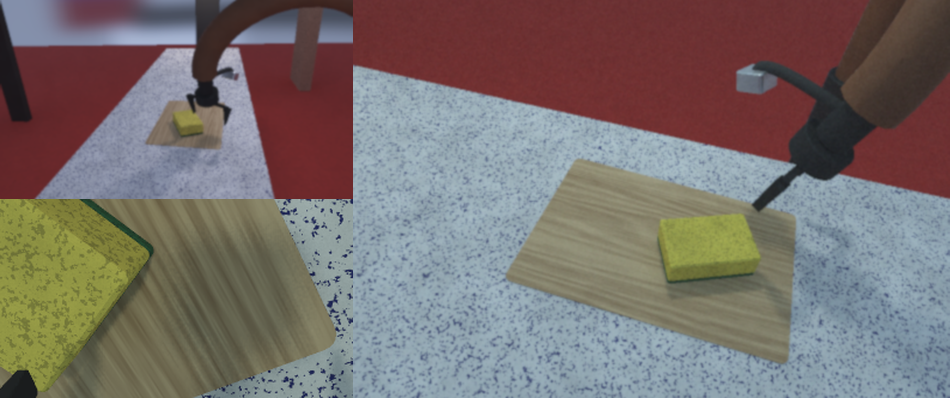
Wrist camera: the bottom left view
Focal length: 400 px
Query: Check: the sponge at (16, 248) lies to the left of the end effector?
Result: Yes.
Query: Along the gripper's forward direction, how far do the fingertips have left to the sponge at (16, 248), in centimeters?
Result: 4.8 centimeters or so.
